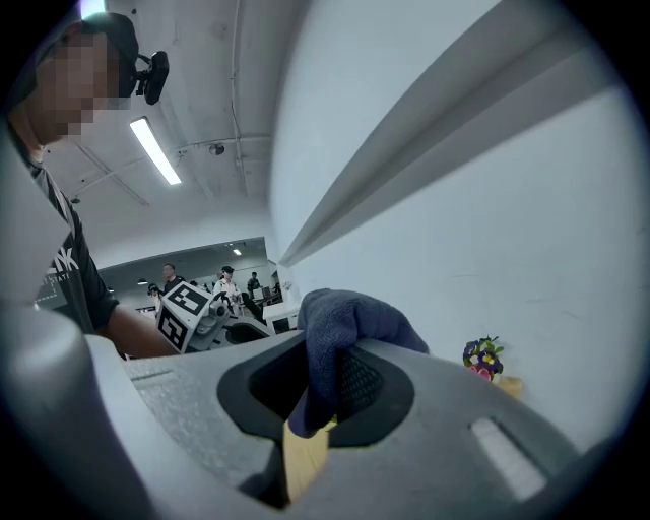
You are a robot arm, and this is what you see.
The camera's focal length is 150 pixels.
How far from the camera would you say the point at (437,131) is in feet? 1.0 ft.
Is it the case that the point at (249,135) is closer to the camera than the point at (195,273)? True or false? True.
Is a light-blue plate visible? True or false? False.
